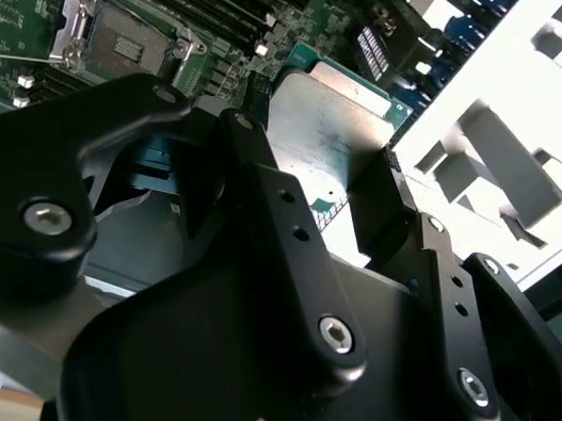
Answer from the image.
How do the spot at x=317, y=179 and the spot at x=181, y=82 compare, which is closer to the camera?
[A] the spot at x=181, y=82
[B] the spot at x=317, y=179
[B] the spot at x=317, y=179
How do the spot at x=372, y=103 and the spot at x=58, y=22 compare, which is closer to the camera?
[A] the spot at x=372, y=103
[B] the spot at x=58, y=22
[A] the spot at x=372, y=103
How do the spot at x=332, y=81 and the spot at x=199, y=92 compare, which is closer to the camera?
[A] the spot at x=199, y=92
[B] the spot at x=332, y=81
[B] the spot at x=332, y=81
